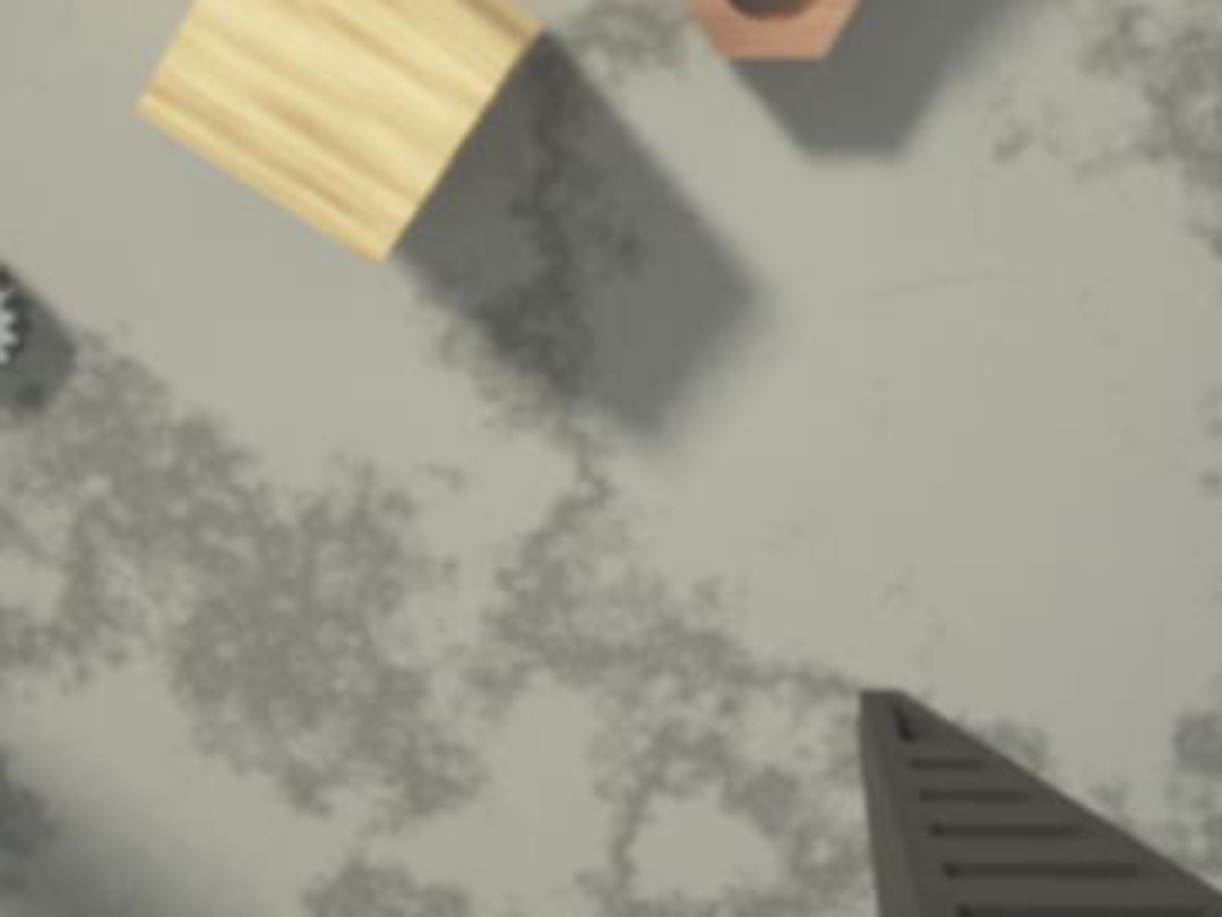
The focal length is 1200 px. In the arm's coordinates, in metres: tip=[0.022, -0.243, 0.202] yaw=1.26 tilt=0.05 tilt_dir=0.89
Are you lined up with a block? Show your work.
Block: pixel (337, 59)
Spot straight below the gripper: (530, 294)
Offset right in the picture ≈ -0.022 m
Offset up in the picture ≈ 0.051 m
Picture right, in the arm's axes = (cos(yaw), sin(yaw)) = (cos(1.26), sin(1.26)) = (0.306, 0.952)
Picture up, in the arm's axes = (-sin(yaw), cos(yaw)) = (-0.952, 0.306)
Move = offset right × picture right + offset up × picture up = -0.022 × (0.306, 0.952) + 0.051 × (-0.952, 0.306) = (-0.055, -0.005) m
New position = tip + move = (0.022, -0.243) + (-0.055, -0.005) = (-0.033, -0.248) m
Distance to move = √((-0.055)² + (-0.005)²) = 0.055 m
Lined up (within 0.02 m)? 0.055 ≥ 0.02, so no
